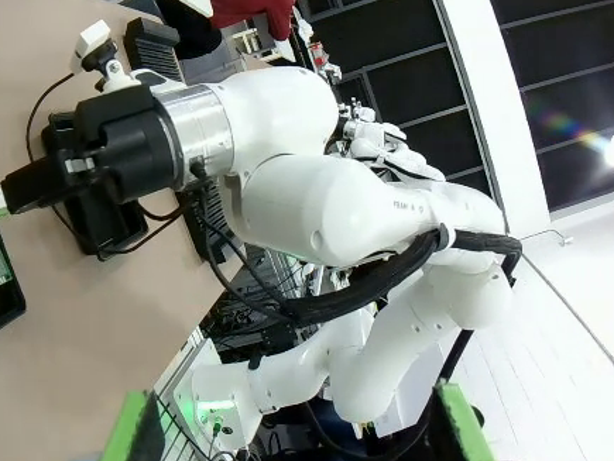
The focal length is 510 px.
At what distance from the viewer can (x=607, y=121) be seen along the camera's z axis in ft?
14.745

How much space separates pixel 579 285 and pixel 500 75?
2.138m

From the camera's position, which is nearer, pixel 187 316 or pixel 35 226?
pixel 35 226

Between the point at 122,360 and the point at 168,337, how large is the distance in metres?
0.138

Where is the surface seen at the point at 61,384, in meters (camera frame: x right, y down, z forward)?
(-0.257, 0.161, 0.476)

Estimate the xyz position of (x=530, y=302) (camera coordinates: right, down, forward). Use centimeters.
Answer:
(179.9, 57.4, 382.0)

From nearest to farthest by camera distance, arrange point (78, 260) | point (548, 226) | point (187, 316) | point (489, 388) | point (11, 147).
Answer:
1. point (11, 147)
2. point (78, 260)
3. point (187, 316)
4. point (489, 388)
5. point (548, 226)

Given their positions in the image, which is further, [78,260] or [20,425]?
[78,260]

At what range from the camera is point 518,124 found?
4622mm

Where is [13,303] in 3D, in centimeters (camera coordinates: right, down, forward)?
(-27.7, 6.9, 42.3)

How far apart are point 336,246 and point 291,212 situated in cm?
4.6

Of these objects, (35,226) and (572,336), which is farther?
(572,336)

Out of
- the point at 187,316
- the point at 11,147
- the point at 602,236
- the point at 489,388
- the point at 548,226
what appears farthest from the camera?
the point at 548,226

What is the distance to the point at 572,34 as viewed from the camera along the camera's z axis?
4336mm

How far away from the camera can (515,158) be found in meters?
4.709

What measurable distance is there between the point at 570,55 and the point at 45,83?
5.066 metres

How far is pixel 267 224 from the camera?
44.1cm

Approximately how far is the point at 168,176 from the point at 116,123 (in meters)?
0.062

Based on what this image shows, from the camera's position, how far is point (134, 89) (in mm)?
394

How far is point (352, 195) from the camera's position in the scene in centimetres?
41.1

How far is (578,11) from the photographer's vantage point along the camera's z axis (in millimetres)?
4263

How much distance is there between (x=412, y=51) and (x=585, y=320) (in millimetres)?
2942

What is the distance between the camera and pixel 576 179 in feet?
15.410
